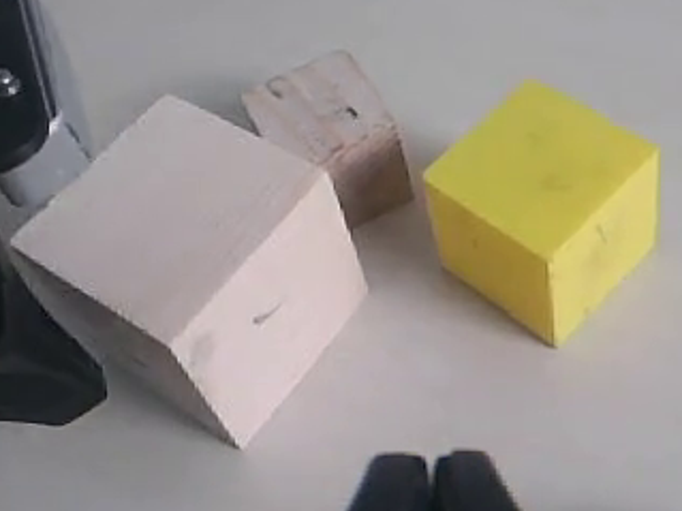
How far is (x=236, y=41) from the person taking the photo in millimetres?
525

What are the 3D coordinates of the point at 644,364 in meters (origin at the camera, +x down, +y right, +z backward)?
(0.040, 0.111, -0.378)

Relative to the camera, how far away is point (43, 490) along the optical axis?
1.337ft

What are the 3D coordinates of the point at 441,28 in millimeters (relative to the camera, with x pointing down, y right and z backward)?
(-109, 48, -500)

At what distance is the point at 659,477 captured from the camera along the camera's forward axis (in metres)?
0.35

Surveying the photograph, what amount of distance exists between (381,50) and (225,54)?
0.258ft

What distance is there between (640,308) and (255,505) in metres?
0.16

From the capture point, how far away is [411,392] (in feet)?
1.29

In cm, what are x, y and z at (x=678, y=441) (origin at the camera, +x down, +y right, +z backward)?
(6.4, 11.7, -35.9)

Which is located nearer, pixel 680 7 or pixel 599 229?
pixel 599 229

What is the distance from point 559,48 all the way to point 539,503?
21.8 centimetres

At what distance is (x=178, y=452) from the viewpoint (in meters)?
0.40

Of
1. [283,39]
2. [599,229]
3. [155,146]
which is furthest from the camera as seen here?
[283,39]

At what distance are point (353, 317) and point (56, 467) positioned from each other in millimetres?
125

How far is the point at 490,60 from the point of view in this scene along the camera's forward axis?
0.48 metres

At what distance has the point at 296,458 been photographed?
15.36 inches

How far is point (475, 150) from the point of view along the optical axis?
37.4 centimetres

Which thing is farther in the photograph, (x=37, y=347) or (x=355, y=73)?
(x=355, y=73)

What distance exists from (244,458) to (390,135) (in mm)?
135

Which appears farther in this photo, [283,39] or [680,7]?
[283,39]

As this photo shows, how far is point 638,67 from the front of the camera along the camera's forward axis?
45.9 cm

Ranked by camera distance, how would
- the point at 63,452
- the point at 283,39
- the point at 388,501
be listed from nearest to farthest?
the point at 388,501
the point at 63,452
the point at 283,39

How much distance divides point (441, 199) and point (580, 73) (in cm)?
13.1
